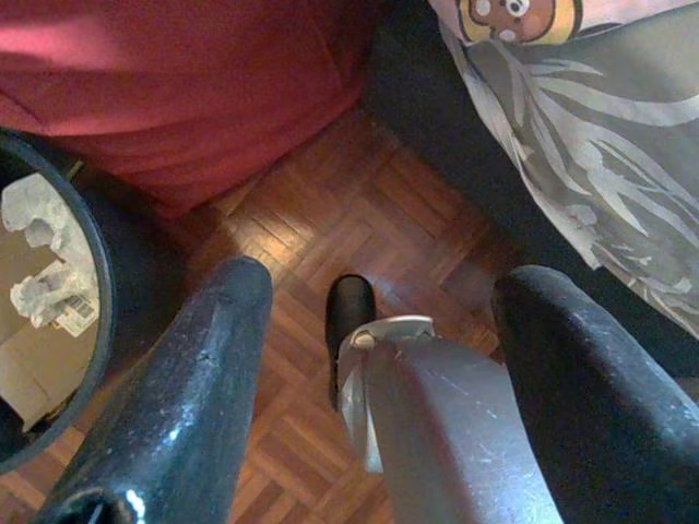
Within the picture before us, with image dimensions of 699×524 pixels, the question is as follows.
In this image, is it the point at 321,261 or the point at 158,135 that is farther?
the point at 321,261

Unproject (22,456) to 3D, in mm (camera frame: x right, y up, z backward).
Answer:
(-275, -163, -369)

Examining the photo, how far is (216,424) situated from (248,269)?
0.120 ft

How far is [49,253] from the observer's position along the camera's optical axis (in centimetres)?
48.5

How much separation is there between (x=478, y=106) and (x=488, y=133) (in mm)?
40

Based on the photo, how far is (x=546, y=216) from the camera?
0.442 metres

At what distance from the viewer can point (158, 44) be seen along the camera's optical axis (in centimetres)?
31.9

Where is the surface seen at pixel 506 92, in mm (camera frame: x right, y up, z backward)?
(125, 136, -351)

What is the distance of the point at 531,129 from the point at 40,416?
0.547 m

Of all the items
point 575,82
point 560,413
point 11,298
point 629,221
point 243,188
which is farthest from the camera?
point 243,188

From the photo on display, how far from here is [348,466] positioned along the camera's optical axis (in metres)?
0.655

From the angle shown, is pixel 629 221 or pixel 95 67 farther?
pixel 629 221

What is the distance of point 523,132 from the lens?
0.372 meters

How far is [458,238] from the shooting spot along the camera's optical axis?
0.656 metres

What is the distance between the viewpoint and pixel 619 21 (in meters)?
0.241

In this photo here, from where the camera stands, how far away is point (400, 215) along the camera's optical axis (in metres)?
0.654

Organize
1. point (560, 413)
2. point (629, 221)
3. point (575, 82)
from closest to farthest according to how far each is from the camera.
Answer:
point (560, 413) → point (575, 82) → point (629, 221)

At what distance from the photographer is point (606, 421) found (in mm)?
64

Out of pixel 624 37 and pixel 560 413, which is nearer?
pixel 560 413

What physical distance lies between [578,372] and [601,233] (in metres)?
0.387

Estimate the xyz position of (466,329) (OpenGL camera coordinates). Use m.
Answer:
(0.174, -0.100, -0.659)

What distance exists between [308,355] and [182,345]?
0.604 m

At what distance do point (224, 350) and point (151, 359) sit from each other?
0.010 metres
